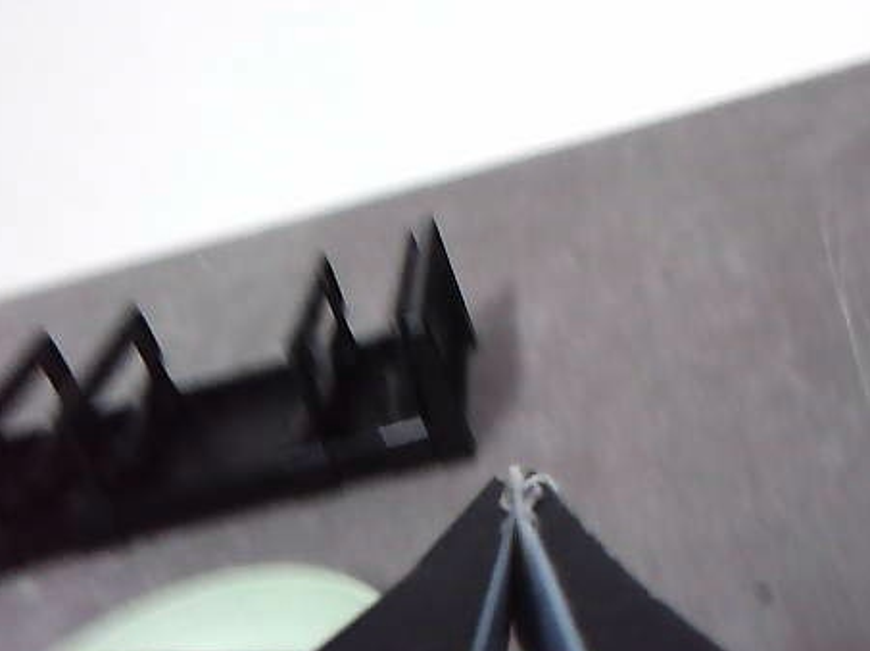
gripper pushed 20 centimetres where it points... still short of the black rack located at (352, 406)?
A. No
B. Yes
B.
How far does the black rack located at (352, 406) sit to either side of the jaws?
A. right 9 centimetres
B. left 9 centimetres
B.
